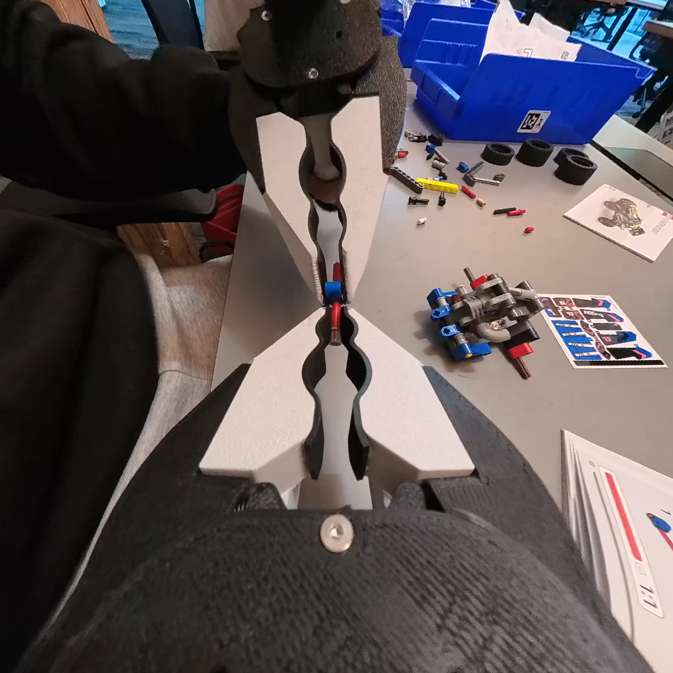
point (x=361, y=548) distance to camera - 48 mm
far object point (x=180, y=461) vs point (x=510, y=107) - Point (x=510, y=107)
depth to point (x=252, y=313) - 221 mm
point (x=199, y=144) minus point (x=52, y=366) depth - 71 mm
